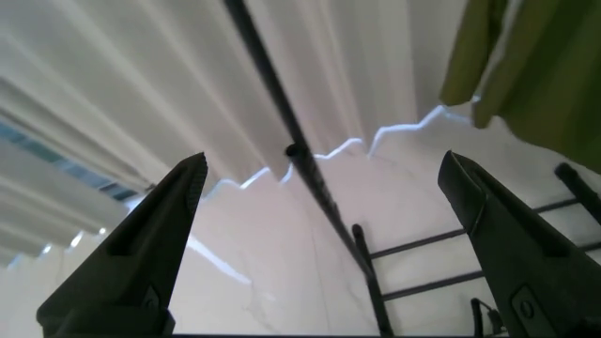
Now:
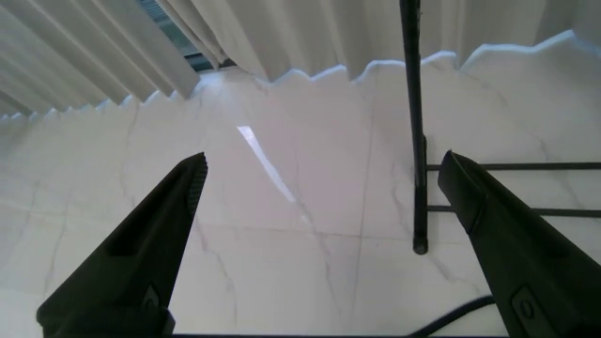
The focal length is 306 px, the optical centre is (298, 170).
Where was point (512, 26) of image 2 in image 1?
[397, 112]
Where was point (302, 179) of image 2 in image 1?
[260, 297]
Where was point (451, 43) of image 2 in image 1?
[353, 130]
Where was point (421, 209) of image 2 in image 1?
[377, 302]
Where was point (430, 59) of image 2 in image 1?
[342, 147]
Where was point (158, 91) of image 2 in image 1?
[82, 232]
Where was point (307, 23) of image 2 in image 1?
[224, 143]
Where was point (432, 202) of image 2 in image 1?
[385, 291]
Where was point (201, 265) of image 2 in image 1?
out of view
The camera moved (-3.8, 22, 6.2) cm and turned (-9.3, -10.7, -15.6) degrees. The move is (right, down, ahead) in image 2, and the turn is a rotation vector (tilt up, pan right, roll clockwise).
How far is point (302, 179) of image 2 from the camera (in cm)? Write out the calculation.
Match in image 1: (260, 297)
Lens distortion: small
Corrected for the turn = (260, 297) rotated by (9.3, 10.7, 15.6) degrees = (293, 235)
Parallax in y = 235 - 179 = 56 px
Pixels from centre = 235 - 170 = 65 px
Depth = (focal length * move down - pixels from centre * move ahead) / parallax = (306 * 22 - 65 * 6.2) / 56 = (6732 - 403) / 56 = 6329 / 56 = 113.0 cm
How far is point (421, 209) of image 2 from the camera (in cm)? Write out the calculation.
Match in image 1: (377, 302)
Lens distortion: small
Corrected for the turn = (377, 302) rotated by (9.3, 10.7, 15.6) degrees = (401, 276)
Parallax in y = 276 - 209 = 67 px
Pixels from centre = 276 - 170 = 106 px
Depth = (focal length * move down - pixels from centre * move ahead) / parallax = (306 * 22 - 106 * 6.2) / 67 = (6732 - 657.2) / 67 = 6074.8 / 67 = 90.7 cm
